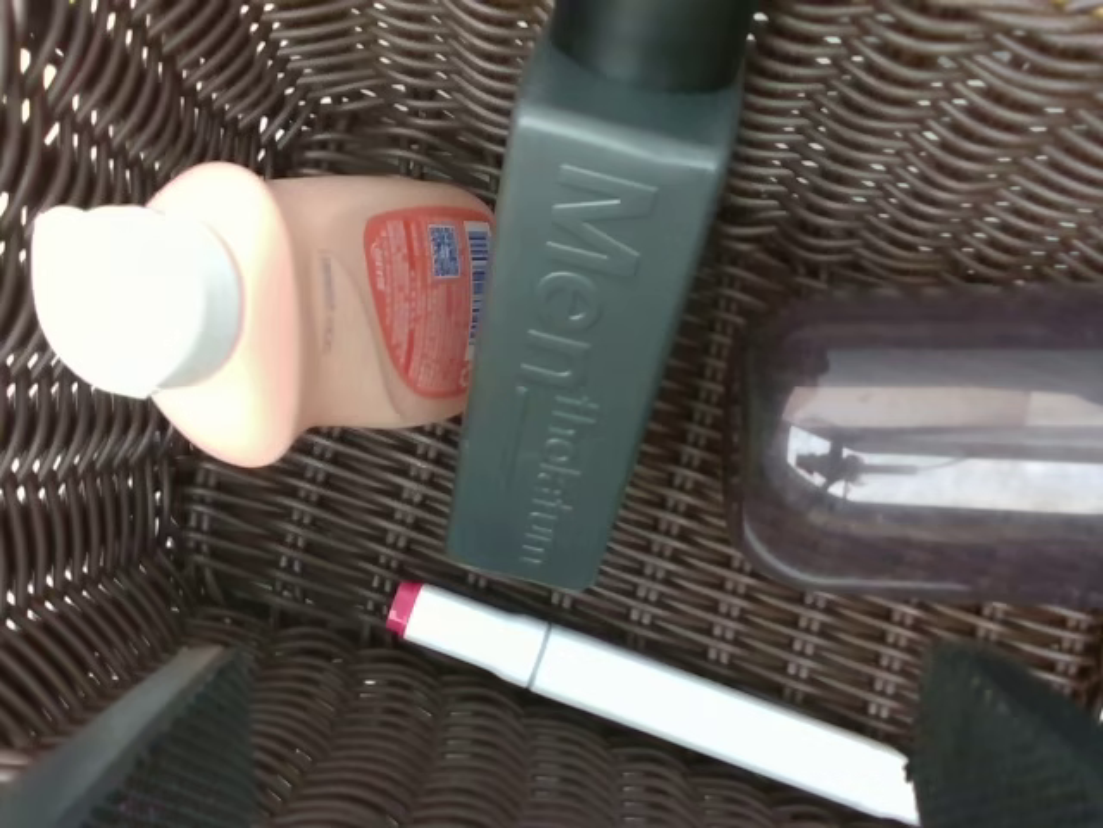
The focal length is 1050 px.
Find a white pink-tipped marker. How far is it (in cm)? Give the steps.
Location: (655, 699)
Edge pixels: (648, 732), (671, 668)
Span in the image = √((671 - 648)² + (732 - 668)²) = 68 px
Real span ≈ 1.6 cm
Distance = focal length × real span / span in the image = 1050 × 1.6 / 68 = 24.7 cm
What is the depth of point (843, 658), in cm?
26.5
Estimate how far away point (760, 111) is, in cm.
22.7
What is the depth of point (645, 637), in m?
0.263
